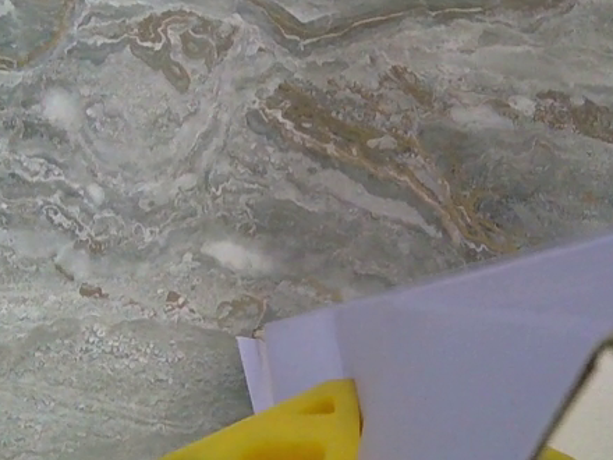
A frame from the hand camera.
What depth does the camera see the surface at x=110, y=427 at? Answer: About 22.9 centimeters
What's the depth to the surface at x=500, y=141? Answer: About 30.1 centimeters
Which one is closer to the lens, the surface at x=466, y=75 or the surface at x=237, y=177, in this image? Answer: The surface at x=237, y=177
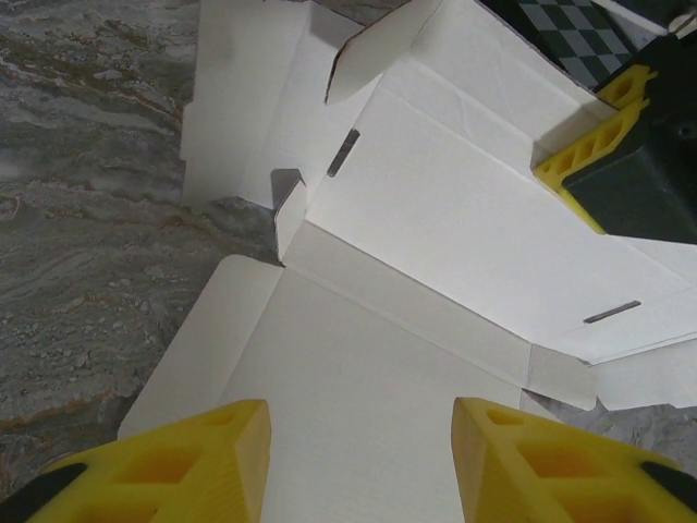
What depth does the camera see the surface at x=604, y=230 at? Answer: About 17.7 centimeters
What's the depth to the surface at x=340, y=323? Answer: About 27.0 centimeters
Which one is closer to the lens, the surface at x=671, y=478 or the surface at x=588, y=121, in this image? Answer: The surface at x=671, y=478
